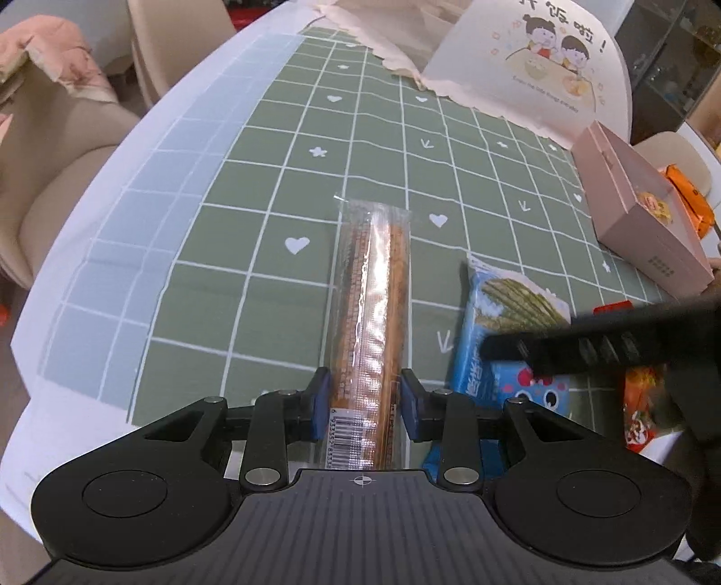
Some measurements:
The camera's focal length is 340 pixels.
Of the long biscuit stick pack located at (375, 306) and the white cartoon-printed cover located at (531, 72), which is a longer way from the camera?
the white cartoon-printed cover

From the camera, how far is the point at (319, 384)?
12.2 centimetres

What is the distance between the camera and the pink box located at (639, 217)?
24.8 centimetres

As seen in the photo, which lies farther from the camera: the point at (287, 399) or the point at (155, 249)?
the point at (155, 249)

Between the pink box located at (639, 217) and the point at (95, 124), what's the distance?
107.5 centimetres

